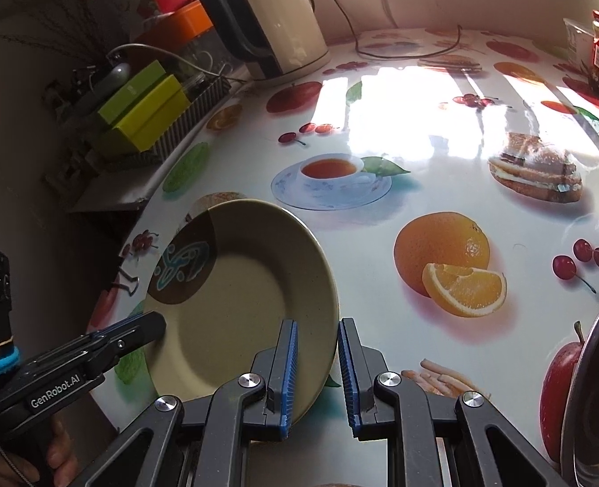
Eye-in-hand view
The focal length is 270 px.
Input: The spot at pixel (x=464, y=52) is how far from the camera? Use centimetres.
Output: 28.2 cm, roughly.
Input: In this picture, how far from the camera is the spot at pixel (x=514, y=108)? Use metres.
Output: Close to 0.193 m.
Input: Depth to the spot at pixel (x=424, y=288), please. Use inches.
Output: About 5.9 in from the camera.
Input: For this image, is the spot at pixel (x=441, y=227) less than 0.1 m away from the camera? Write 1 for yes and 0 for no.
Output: 0
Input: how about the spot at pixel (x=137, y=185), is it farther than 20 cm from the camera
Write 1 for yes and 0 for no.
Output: 1
